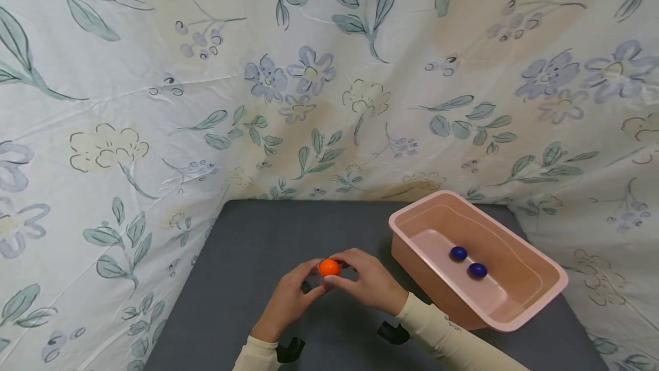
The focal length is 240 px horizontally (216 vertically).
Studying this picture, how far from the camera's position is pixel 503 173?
712 mm

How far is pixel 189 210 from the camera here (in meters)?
0.654

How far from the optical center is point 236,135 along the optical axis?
24.77 inches

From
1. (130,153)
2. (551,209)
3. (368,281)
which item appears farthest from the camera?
(551,209)

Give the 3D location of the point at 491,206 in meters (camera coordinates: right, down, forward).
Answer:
(0.575, 0.082, 0.848)

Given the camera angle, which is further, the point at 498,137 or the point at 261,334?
the point at 498,137

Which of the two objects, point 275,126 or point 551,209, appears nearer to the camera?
point 275,126

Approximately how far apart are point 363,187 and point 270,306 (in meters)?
0.491

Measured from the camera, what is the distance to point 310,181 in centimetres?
78.6

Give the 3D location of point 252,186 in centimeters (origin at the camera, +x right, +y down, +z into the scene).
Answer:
(-25.6, 0.4, 82.6)

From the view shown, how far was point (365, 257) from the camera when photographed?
1.465 ft

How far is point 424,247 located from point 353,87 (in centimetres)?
54.8

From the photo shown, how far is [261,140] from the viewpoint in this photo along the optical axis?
64.9 cm

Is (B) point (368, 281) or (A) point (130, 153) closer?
(B) point (368, 281)

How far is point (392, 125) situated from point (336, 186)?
29.4 centimetres

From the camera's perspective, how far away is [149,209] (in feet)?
1.740

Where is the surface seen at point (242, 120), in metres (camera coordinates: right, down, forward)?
(-0.214, -0.183, 0.609)

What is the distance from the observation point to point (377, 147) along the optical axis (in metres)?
0.659

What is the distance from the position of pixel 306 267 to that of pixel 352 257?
3.79 inches

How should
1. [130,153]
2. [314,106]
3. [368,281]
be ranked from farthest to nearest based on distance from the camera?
1. [314,106]
2. [130,153]
3. [368,281]

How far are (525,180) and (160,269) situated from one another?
103.0cm

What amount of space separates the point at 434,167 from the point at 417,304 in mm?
453

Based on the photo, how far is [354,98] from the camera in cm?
54.3
